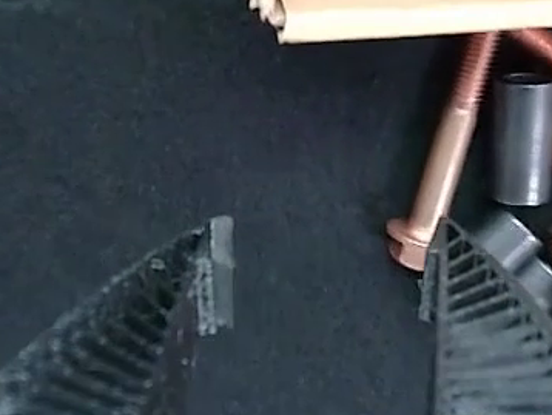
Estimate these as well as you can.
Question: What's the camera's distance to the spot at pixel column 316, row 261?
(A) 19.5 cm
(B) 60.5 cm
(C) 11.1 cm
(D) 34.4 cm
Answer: (A)

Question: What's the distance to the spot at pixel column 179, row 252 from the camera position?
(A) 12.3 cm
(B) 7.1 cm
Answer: (A)

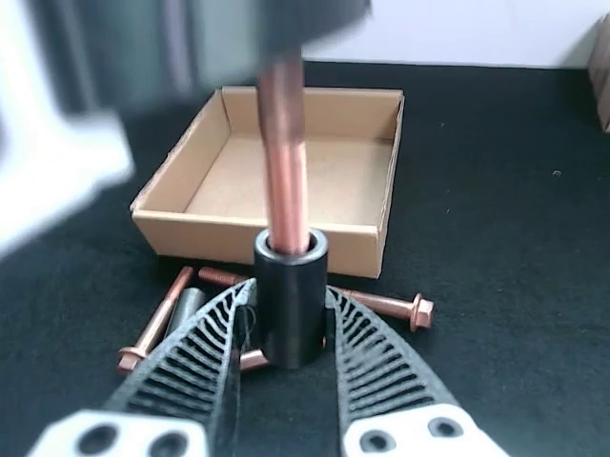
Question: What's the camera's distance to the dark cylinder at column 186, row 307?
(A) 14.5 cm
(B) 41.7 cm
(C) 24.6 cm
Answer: (C)

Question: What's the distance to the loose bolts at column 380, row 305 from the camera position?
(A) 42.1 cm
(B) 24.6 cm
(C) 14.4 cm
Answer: (B)

